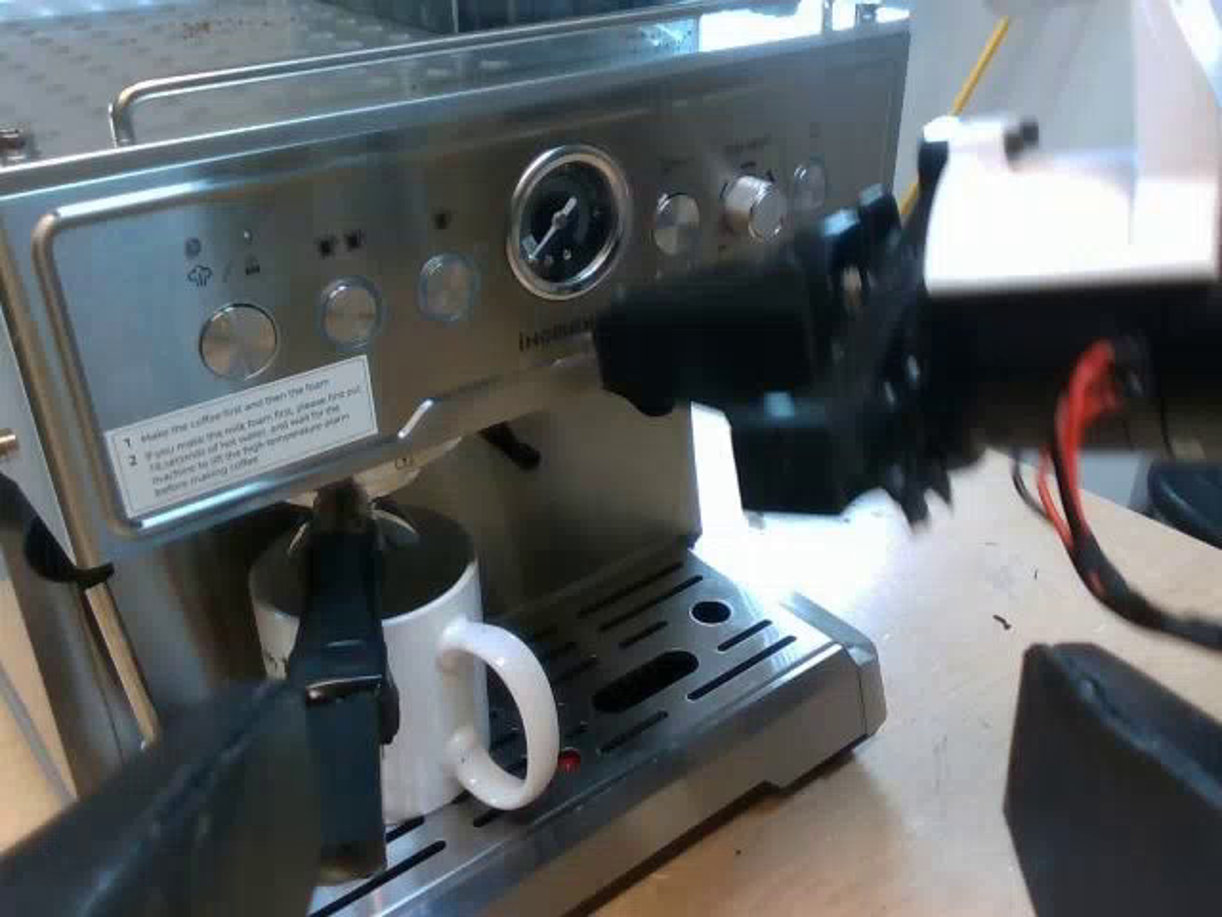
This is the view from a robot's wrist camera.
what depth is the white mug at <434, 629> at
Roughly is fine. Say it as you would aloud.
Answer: Four hundred one millimetres
